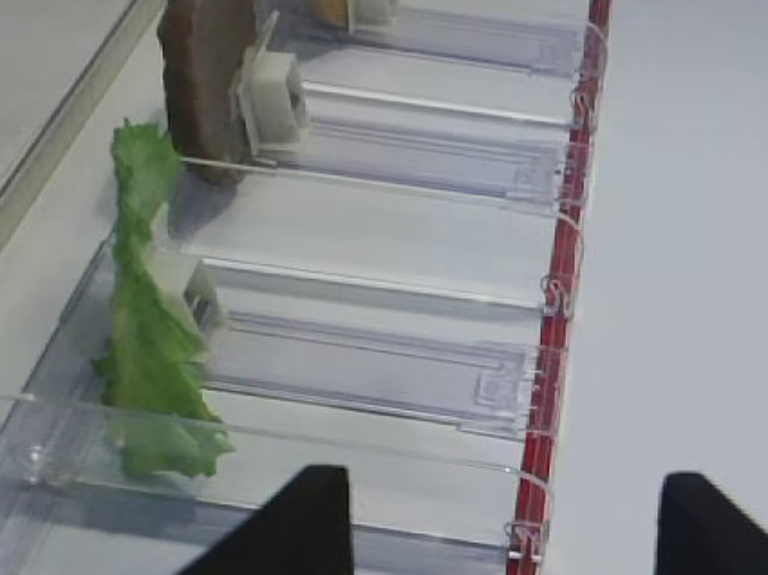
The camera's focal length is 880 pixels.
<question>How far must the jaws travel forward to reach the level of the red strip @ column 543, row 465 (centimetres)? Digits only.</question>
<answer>17.5</answer>
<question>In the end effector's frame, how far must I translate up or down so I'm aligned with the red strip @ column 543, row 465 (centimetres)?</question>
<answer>down by 9.4</answer>
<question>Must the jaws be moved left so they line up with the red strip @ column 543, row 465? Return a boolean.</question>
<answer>false</answer>
